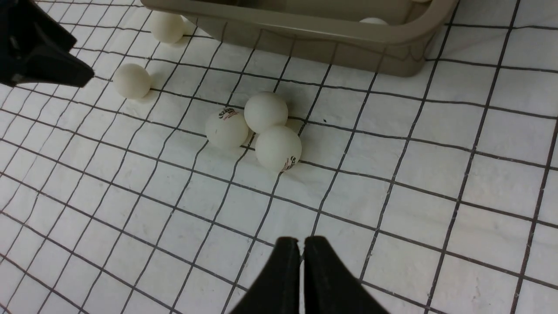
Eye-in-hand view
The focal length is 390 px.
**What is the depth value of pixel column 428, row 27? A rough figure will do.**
25 cm

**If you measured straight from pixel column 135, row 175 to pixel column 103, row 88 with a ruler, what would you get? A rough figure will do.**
15 cm

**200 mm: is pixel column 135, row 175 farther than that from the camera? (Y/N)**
Y

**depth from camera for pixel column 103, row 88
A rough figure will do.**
50 cm

